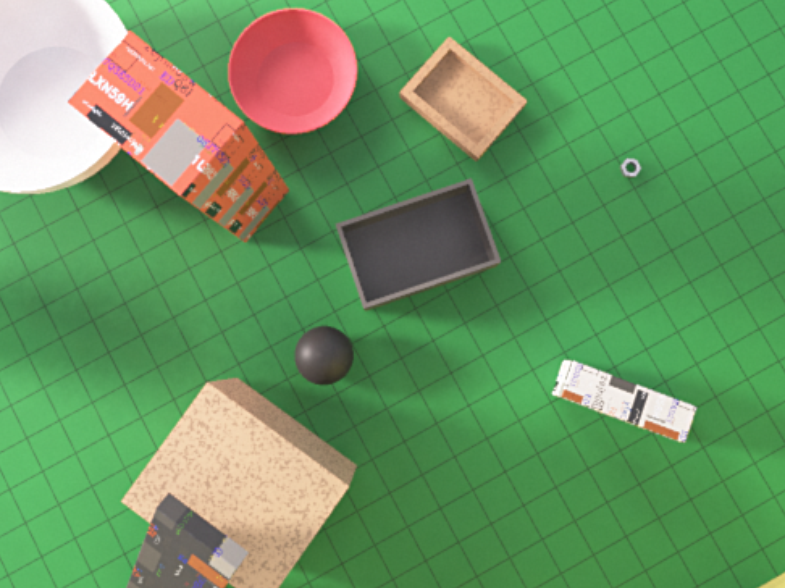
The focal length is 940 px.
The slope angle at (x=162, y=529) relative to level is 56 degrees.
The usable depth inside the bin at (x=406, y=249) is 3.7 centimeters.
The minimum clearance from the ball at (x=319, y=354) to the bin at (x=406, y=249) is 2.3 centimeters.
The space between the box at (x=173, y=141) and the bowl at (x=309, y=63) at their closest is 2.2 centimeters.
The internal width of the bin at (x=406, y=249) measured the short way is 5.8 centimeters.
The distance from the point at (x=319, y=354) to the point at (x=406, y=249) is 10.7 centimeters.
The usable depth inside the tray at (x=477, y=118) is 0.8 centimeters.
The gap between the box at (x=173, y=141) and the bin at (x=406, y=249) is 4.9 centimeters.
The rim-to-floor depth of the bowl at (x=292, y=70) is 2.3 centimeters.
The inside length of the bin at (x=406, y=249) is 9.7 centimeters.
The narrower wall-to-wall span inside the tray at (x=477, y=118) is 4.4 centimeters.
